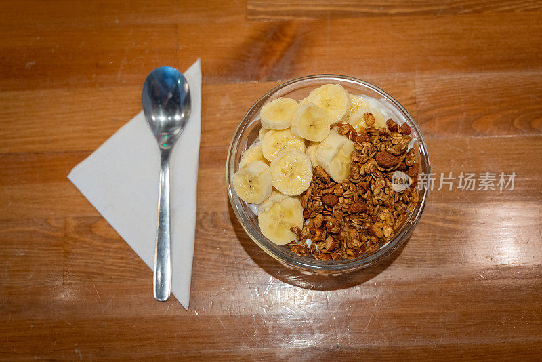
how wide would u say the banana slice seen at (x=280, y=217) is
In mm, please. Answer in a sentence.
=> A grasp on the banana slice seen at (x=280, y=217) requires a jaw opening of about 34 millimeters.
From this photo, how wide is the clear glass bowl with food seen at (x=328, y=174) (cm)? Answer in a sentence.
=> Width-wise, the clear glass bowl with food seen at (x=328, y=174) comes in at 13.9 centimeters.
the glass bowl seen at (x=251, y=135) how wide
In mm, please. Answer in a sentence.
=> To fit around the glass bowl seen at (x=251, y=135), the fingers should spread 145 millimeters.
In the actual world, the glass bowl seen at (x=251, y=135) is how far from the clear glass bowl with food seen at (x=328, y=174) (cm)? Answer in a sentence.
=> The distance from the glass bowl seen at (x=251, y=135) to the clear glass bowl with food seen at (x=328, y=174) is 7.4 centimeters.
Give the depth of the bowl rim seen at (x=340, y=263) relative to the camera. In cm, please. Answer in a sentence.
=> The camera is separated from the bowl rim seen at (x=340, y=263) by 43.6 centimeters.
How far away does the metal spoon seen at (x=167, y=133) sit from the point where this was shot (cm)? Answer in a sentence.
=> The metal spoon seen at (x=167, y=133) lies at roughly 48.8 centimeters from the camera.
